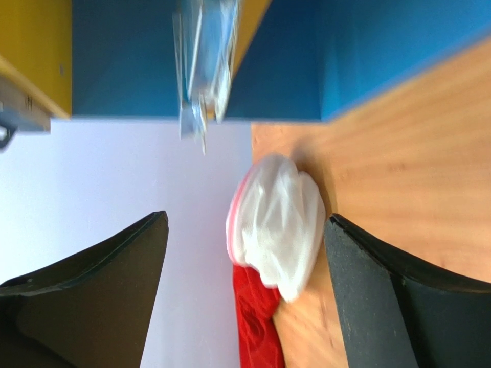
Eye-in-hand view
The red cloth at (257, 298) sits 41.6 centimeters from the gripper's fingertips.
